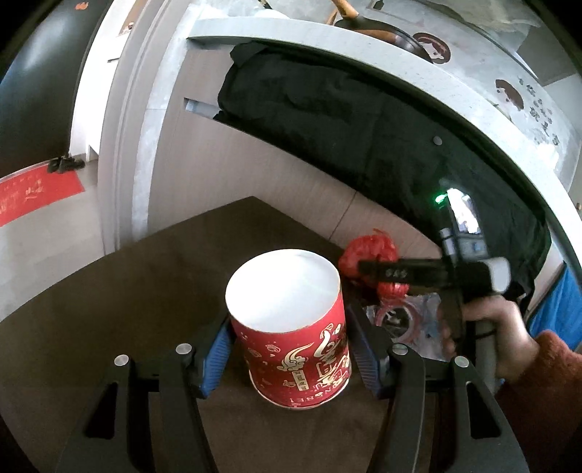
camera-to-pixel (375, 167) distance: 290 mm
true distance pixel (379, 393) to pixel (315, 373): 39 mm
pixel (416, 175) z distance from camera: 267 mm
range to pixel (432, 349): 203 mm
